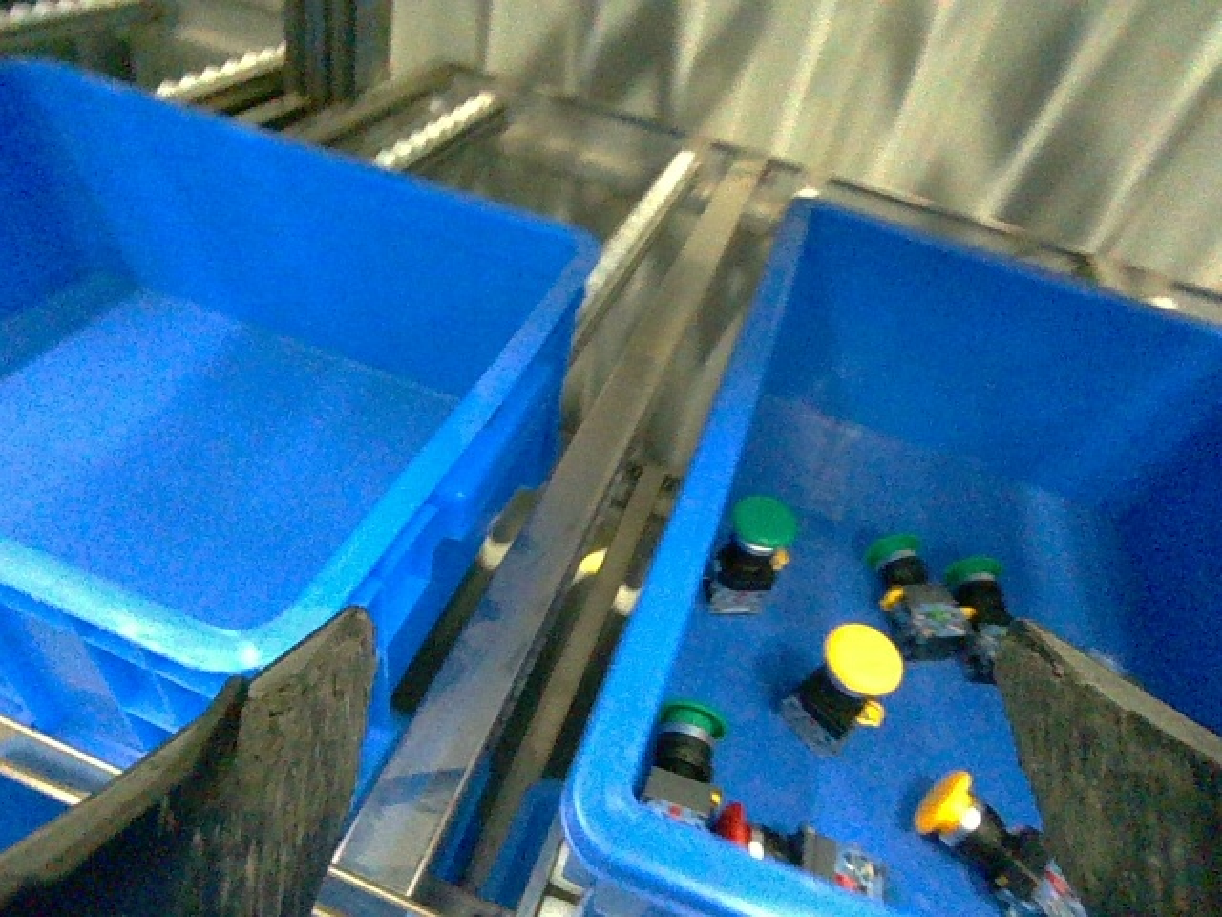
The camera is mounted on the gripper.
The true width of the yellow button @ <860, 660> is 0.042 m.
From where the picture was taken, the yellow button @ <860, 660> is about 0.386 m away.
